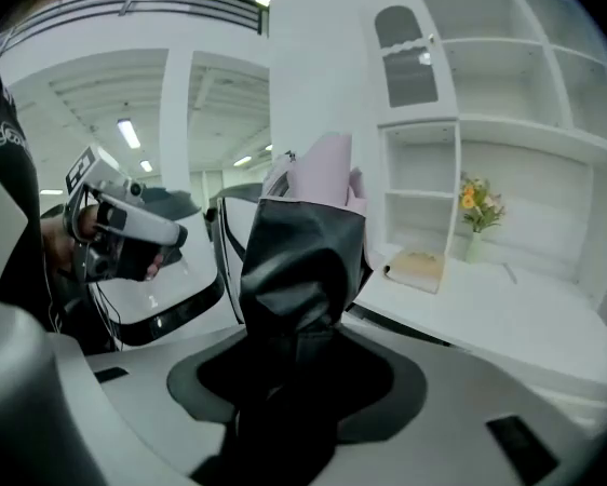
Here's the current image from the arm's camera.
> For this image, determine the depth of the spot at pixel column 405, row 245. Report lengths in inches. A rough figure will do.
33 inches
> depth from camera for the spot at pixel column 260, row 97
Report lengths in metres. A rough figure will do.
2.04 metres
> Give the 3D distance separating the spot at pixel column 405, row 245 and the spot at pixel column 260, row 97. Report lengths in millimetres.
2922 millimetres
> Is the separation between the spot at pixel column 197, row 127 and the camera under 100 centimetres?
no
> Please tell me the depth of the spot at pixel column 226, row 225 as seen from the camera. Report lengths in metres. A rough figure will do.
0.85 metres
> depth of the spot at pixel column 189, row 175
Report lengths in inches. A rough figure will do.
42 inches
